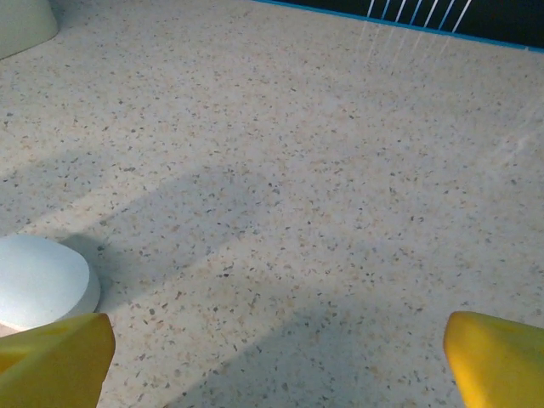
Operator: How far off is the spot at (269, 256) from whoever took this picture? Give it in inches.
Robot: Approximately 7.8 in.
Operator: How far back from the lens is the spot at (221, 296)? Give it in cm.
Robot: Approximately 18.2 cm.
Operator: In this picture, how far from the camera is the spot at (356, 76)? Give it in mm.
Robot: Approximately 321 mm.
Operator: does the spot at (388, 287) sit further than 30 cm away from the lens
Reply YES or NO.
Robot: NO.
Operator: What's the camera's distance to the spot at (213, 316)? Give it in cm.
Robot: Approximately 17.5 cm.
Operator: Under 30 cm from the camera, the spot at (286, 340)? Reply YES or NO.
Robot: YES.
